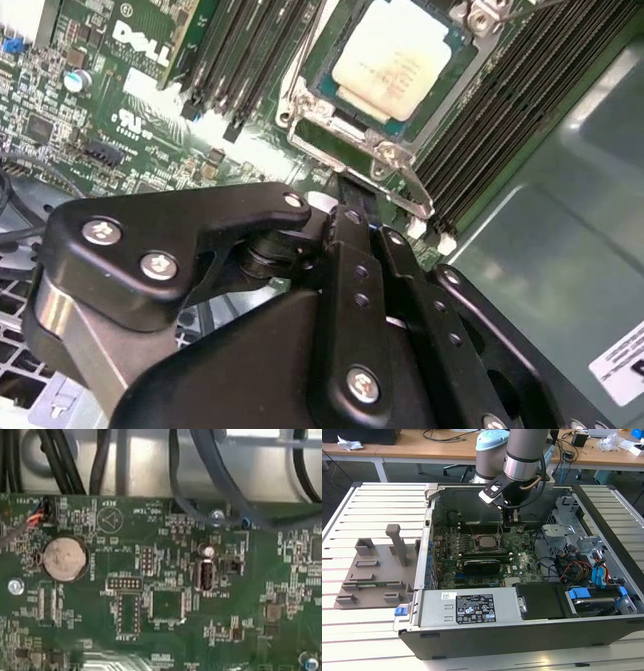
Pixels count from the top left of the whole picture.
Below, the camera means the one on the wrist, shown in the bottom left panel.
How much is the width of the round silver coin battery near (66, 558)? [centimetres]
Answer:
Probably around 2.1cm.
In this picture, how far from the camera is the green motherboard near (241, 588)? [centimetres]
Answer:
I'd estimate 21.1cm.
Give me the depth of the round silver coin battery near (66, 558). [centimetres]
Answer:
It's about 20.3cm away.
